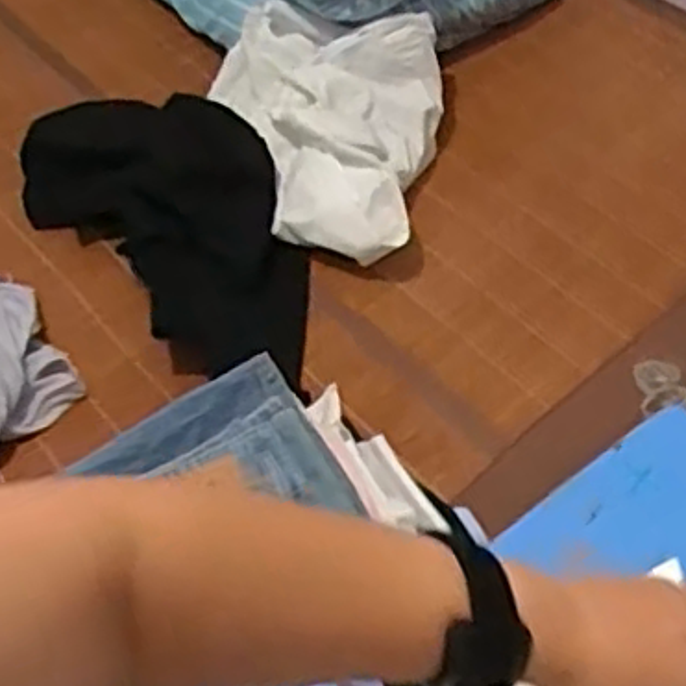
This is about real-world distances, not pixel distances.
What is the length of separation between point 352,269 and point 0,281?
41.7 cm

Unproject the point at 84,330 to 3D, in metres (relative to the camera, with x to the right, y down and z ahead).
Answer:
(-0.306, -0.018, 1.249)

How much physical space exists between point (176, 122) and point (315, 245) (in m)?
0.275

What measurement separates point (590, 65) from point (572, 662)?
4.001ft

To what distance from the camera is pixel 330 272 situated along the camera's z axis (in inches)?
47.79

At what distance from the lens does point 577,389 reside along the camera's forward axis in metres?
1.119

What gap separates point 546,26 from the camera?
1.504 meters

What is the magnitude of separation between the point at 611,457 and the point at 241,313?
25.10 inches

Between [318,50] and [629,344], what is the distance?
1.754 feet

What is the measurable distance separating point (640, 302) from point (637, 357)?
7.4cm

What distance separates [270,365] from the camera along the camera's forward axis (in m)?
0.893

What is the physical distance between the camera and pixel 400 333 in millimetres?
1171

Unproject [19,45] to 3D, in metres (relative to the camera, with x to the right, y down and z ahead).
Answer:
(-0.495, -0.456, 1.561)

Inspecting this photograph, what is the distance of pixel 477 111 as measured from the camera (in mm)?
1441

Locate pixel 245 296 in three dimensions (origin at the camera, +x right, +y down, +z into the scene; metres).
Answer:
(-0.114, -0.056, 1.217)

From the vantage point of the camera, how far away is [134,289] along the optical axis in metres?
1.245

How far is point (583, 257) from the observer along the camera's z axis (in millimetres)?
1217

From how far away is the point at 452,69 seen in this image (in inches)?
56.91
